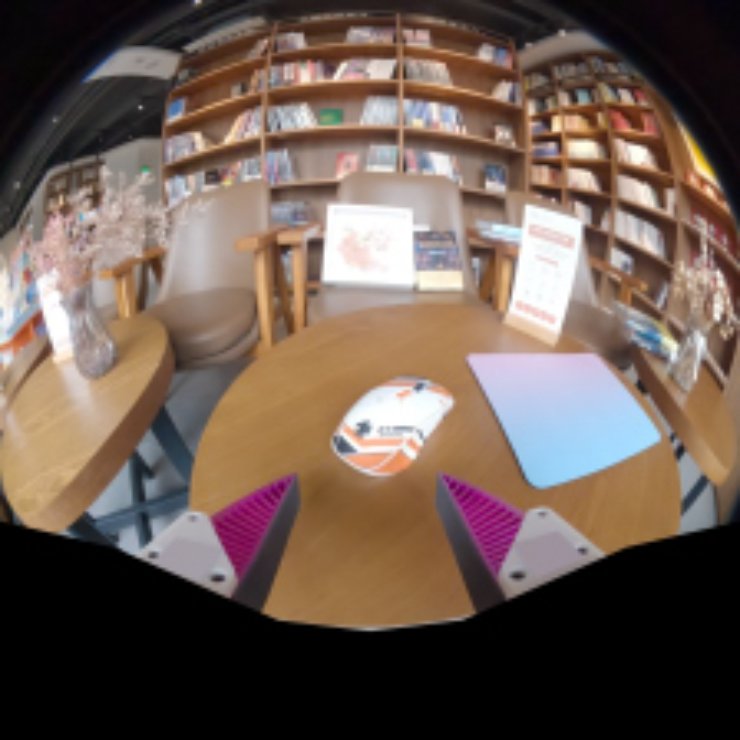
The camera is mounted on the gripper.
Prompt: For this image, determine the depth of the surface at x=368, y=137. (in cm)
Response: Around 147.9 cm.

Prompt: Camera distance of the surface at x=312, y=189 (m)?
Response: Roughly 1.733 m.

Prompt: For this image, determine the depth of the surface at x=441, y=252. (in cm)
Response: Its depth is about 86.4 cm.

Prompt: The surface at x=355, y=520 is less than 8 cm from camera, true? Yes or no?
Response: No

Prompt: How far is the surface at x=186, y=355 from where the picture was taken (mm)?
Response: Looks like 612 mm.

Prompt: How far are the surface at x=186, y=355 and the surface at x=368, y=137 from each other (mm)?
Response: Just about 1813 mm.

